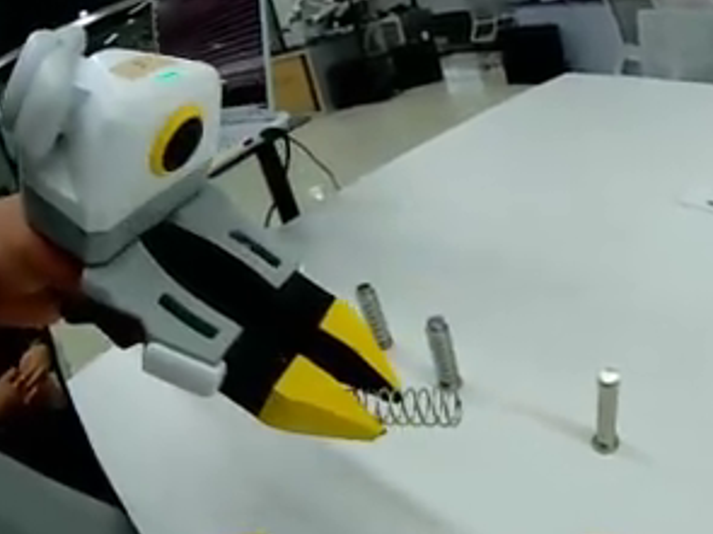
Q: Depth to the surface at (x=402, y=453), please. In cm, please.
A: 31.2 centimeters
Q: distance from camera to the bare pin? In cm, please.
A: 24.8 centimeters
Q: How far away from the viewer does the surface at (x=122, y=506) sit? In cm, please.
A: 37.1 centimeters
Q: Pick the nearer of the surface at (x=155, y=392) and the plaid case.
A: Plaid case not found
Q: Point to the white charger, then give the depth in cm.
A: Not in the image
